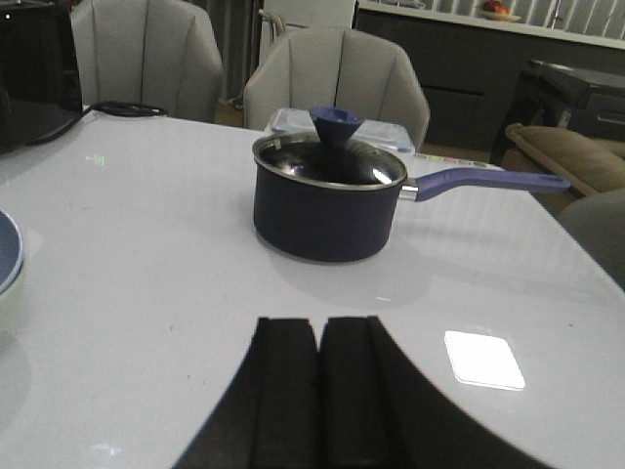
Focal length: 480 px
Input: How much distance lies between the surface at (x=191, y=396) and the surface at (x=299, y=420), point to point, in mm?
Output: 271 millimeters
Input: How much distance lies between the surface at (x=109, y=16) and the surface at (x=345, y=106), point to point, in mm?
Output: 679 millimeters
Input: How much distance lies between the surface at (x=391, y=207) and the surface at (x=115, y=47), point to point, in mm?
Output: 1125 millimeters
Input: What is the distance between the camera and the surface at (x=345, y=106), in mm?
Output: 1355 millimeters
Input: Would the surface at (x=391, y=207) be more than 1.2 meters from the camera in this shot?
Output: no
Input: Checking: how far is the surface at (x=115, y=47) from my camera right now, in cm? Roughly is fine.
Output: 133 centimeters
